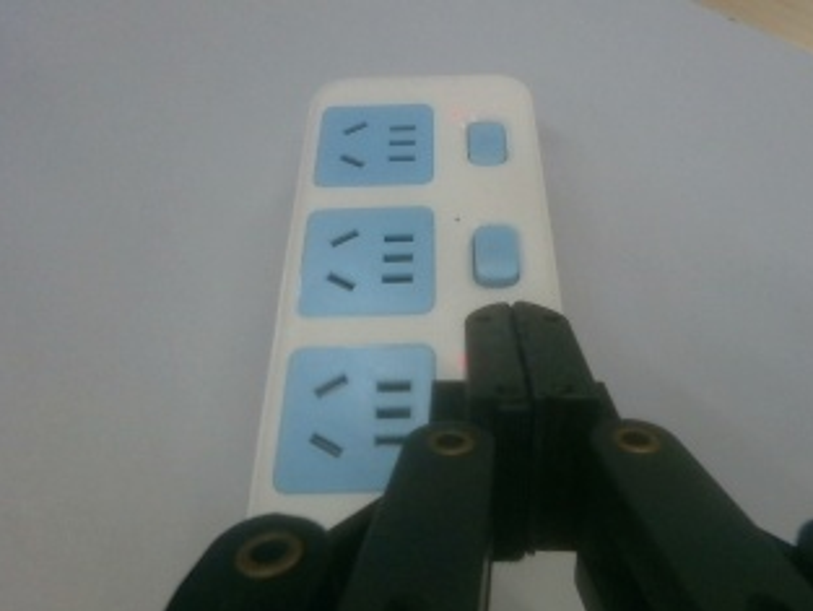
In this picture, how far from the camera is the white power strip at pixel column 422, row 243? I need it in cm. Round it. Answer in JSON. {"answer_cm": 15}
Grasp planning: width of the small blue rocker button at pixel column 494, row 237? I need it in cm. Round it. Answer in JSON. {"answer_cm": 1}
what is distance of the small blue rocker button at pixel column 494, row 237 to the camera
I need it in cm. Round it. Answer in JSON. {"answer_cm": 15}
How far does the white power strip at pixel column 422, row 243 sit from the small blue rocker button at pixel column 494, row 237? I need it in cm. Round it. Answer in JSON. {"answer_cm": 2}
